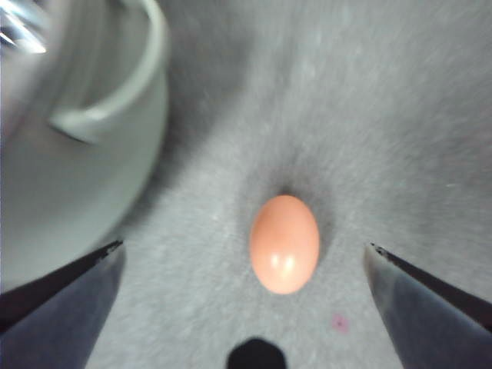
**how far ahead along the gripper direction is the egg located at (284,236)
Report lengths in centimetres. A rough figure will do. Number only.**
6

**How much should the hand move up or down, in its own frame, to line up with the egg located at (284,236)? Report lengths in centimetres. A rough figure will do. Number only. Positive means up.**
-3

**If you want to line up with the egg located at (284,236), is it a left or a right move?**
right

